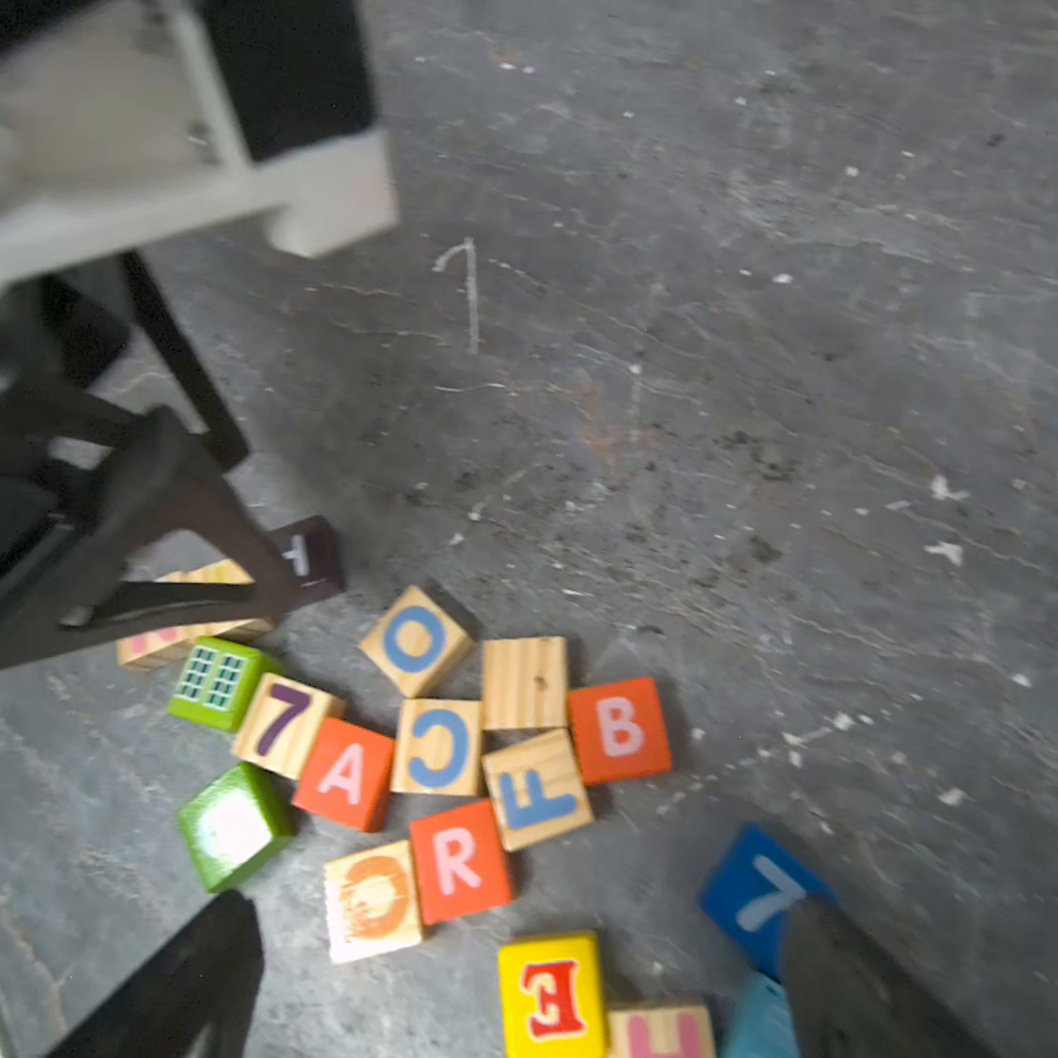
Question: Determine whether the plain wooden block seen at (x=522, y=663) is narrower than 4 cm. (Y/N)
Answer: Y

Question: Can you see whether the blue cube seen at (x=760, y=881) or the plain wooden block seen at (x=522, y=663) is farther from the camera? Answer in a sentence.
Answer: Of the blue cube seen at (x=760, y=881) and the plain wooden block seen at (x=522, y=663), the one with the larger depth is the plain wooden block.

